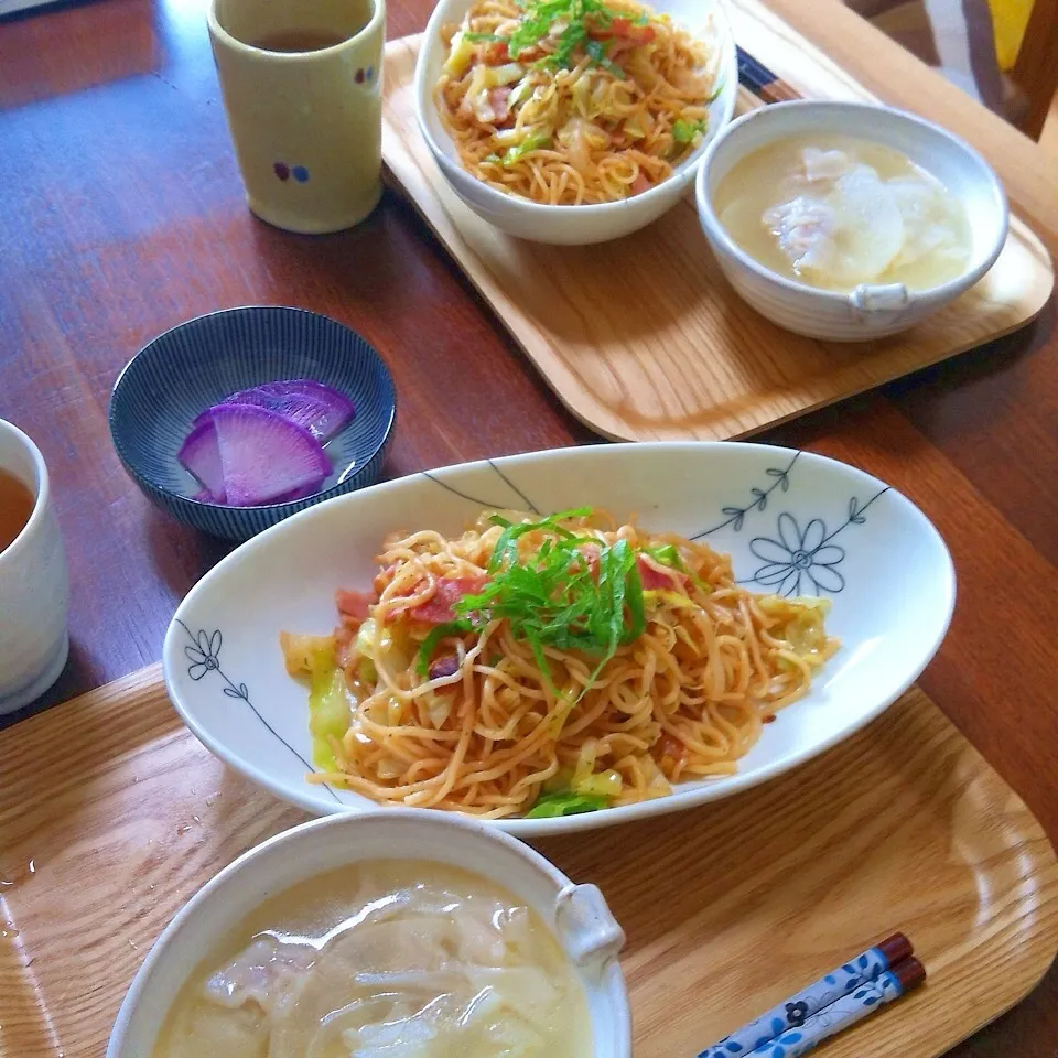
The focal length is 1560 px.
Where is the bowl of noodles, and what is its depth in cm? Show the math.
Position in the image: (560, 635)
Edges: (169, 679), (951, 585)
Size in pixels = sqrt((951 - 169)**2 + (679 - 585)**2) = 788 px
Physical size ~ 26.4 cm
Distance = focal length * physical size / size in pixels = 1560 * 26.4 / 788 = 52.3 cm
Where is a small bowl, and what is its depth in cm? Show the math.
Position in the image: (864, 299)
Edges: (699, 217), (1007, 219)
Size in pixels = sqrt((1007 - 699)**2 + (219 - 217)**2) = 308 px
Physical size ~ 12.6 cm
Distance = focal length * physical size / size in pixels = 1560 * 12.6 / 308 = 63.8 cm
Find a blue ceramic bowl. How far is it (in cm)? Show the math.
Position in the image: (234, 368)
Edges: (110, 428), (390, 379)
Size in pixels = sqrt((390 - 110)**2 + (428 - 379)**2) = 284 px
Physical size ~ 10.9 cm
Distance = focal length * physical size / size in pixels = 1560 * 10.9 / 284 = 59.9 cm
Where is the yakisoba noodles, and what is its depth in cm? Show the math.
Position in the image: (548, 667)
Edges: (292, 671), (834, 640)
Size in pixels = sqrt((834 - 292)**2 + (671 - 640)**2) = 543 px
Physical size ~ 17.9 cm
Distance = focal length * physical size / size in pixels = 1560 * 17.9 / 543 = 51.4 cm
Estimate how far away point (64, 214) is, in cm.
70.3
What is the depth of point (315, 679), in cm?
52.9
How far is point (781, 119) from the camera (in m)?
0.67
